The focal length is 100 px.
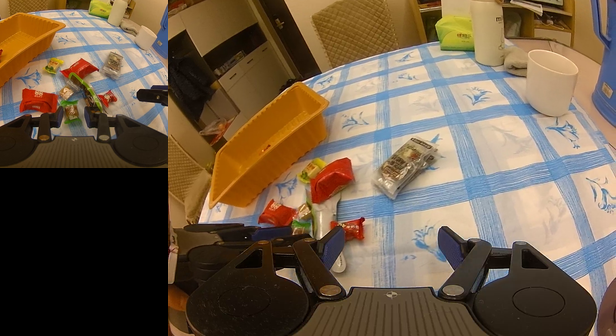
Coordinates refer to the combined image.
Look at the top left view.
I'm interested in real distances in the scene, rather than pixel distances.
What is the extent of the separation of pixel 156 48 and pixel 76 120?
535 millimetres

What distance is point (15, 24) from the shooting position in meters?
0.244

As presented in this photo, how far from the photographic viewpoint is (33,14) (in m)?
0.367

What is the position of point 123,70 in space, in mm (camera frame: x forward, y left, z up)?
(263, -108, 35)

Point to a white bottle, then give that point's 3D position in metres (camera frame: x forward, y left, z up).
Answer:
(116, 11), at (0.378, -0.163, 0.339)

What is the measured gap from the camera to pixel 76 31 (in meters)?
0.325

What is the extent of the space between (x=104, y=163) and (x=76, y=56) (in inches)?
9.45

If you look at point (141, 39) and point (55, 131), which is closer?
point (55, 131)

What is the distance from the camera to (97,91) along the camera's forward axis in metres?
0.209

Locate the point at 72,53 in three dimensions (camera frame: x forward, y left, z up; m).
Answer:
(0.255, 0.029, 0.079)

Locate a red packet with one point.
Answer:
[38, 100]

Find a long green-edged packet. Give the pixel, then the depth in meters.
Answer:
(87, 91), 0.170 meters

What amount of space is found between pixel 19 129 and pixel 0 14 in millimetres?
1441

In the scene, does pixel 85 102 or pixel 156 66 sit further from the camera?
pixel 156 66

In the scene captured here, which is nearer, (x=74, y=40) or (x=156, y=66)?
(x=74, y=40)

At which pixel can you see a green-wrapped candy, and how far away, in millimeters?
(71, 111), 158 millimeters

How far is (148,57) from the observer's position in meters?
0.351

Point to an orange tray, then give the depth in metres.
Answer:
(54, 24), 0.214 metres

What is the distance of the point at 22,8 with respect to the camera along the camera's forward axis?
68.1cm

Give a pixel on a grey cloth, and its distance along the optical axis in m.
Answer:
(129,28), 0.412 m

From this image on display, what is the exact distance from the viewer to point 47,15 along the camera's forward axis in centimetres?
37.7

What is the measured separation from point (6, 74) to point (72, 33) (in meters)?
0.245

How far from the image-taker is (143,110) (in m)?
0.210
